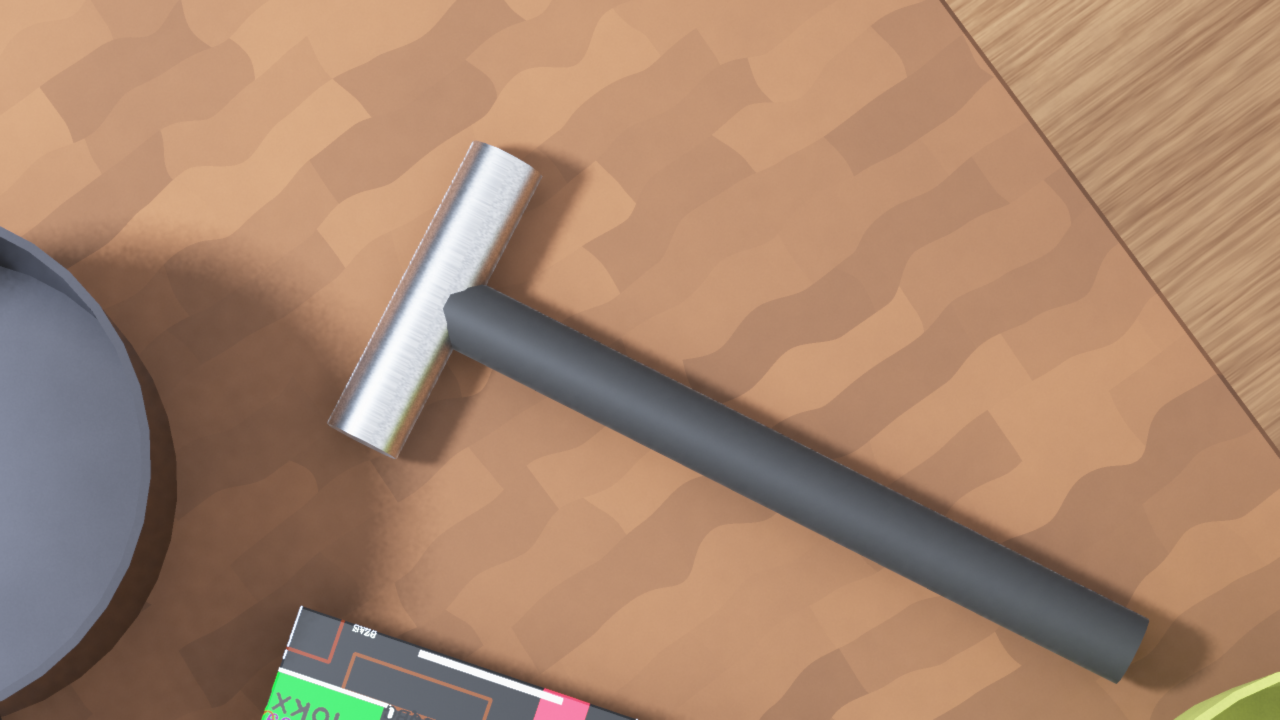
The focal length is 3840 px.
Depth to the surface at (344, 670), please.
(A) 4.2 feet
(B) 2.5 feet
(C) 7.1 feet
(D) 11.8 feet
A
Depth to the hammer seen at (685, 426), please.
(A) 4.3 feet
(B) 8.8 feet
A
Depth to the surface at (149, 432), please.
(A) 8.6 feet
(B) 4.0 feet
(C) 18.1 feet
B
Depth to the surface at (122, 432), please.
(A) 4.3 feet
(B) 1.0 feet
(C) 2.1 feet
A
